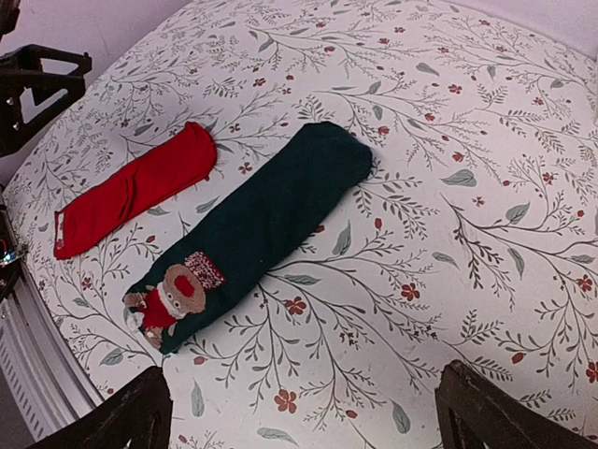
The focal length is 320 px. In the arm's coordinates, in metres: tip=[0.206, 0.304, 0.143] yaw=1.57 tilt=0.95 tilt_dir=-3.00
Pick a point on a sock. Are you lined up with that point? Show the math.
Sock: pixel (171, 167)
Spot straight below the gripper: (342, 381)
Error right in the image: about -0.167 m
Error up in the image: about 0.210 m
Image right, in the arm's axes = (cos(yaw), sin(yaw)) = (cos(1.57), sin(1.57)) = (0.001, 1.000)
Image up, in the arm's axes = (-sin(yaw), cos(yaw)) = (-1.000, 0.001)
Move = error right * image right + error up * image up = -0.167 * (0.001, 1.000) + 0.210 * (-1.000, 0.001) = (-0.210, -0.167) m
Target = tip + move = (0.206, 0.304) + (-0.210, -0.167) = (-0.004, 0.137) m
Distance to move = sqrt((-0.210)^2 + (-0.167)^2) = 0.268 m
Lined up (within 0.02 m)? 0.268 >= 0.02, so no
